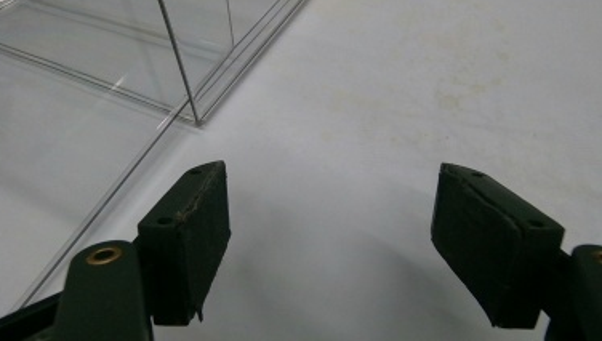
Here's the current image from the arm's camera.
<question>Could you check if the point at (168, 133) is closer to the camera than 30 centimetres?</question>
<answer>Yep.</answer>
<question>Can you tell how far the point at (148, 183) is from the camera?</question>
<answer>Maybe 13.2 centimetres.</answer>
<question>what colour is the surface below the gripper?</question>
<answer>it's a pale greyish white.</answer>
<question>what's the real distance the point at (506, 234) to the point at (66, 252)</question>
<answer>Looks like 12.9 centimetres.</answer>
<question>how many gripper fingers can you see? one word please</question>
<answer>two</answer>
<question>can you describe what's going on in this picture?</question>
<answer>a gripper with two dark, blocky fingers is held open over a pale, mostly bare surface. in the upper left there's a clear, see-through structure with straight edges, and there are some faint yellowish stains toward the upper right. nothing is being held between the fingers.</answer>
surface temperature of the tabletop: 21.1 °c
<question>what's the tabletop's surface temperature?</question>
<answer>21.1 °c</answer>
